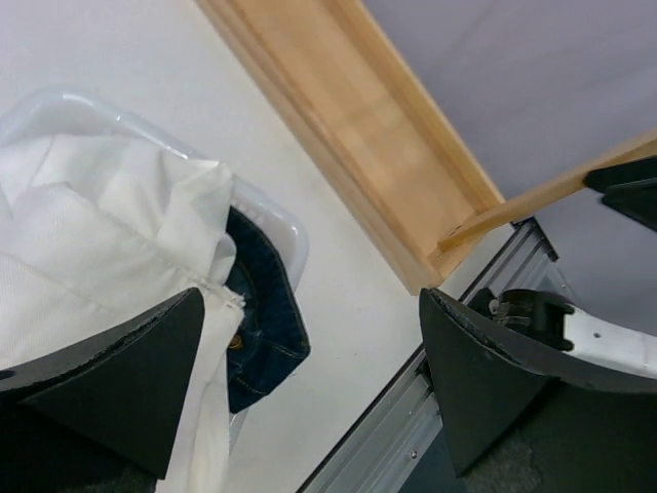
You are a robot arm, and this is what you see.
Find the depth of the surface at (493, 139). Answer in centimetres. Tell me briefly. In camera coordinates, the surface at (493, 139) has a depth of 72.8 cm.
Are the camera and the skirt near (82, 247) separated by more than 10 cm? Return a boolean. true
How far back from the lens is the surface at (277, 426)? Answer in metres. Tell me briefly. The distance from the camera to the surface at (277, 426) is 0.430 m.
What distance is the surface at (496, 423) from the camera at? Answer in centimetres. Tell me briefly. Along the camera's viewing axis, the surface at (496, 423) is 8.4 cm out.
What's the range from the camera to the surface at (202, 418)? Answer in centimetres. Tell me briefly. From the viewpoint of this photo, the surface at (202, 418) is 23.3 cm away.
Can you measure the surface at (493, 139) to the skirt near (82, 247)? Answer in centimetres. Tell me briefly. Measured point to point, the surface at (493, 139) and the skirt near (82, 247) are 69.4 cm apart.
